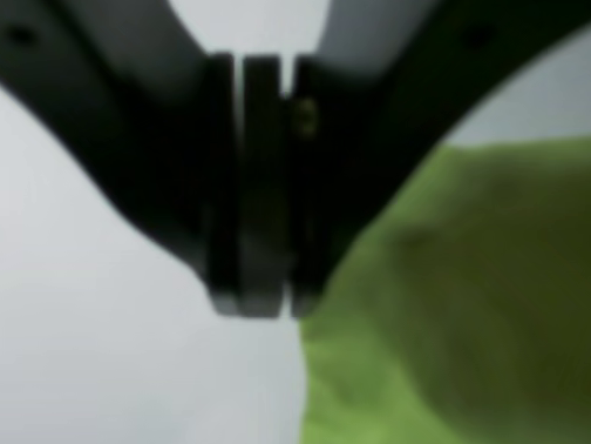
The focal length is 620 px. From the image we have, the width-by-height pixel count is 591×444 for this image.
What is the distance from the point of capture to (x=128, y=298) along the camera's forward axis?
20.9 centimetres

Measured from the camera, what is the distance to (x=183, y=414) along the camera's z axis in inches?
8.52

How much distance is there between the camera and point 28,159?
200mm

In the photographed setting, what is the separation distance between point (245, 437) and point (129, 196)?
0.521 ft

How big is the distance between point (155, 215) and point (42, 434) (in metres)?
0.164

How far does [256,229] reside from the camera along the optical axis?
94 mm

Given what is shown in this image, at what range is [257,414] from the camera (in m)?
0.218

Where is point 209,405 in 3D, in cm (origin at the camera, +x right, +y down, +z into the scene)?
(-3.0, 6.4, 21.7)

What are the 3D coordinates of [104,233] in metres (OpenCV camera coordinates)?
(-0.064, 0.004, 0.205)

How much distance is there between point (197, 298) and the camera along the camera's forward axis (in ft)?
0.690

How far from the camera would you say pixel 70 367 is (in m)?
0.211

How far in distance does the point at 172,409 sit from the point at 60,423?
4.0 centimetres

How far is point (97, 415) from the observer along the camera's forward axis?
0.704ft

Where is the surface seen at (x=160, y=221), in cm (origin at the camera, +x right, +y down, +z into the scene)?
(-1.9, 0.0, 8.7)

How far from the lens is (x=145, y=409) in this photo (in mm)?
215
